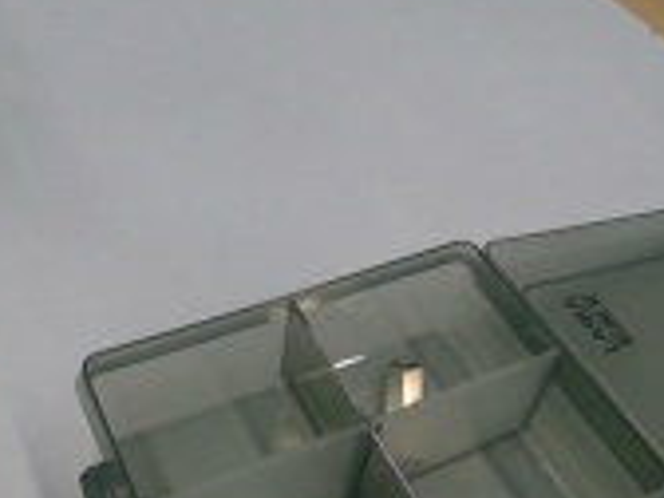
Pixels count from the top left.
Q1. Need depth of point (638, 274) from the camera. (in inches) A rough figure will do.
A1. Depth: 13 inches.

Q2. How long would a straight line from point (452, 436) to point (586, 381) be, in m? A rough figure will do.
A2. About 0.04 metres, straight-line.

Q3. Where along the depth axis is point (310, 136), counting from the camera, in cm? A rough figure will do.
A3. The depth is 38 centimetres.

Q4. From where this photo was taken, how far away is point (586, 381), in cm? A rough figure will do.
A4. It's roughly 25 centimetres from the lens.

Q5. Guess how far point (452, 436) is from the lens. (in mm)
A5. Somewhere near 257 millimetres.

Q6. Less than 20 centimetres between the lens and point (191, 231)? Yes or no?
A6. No

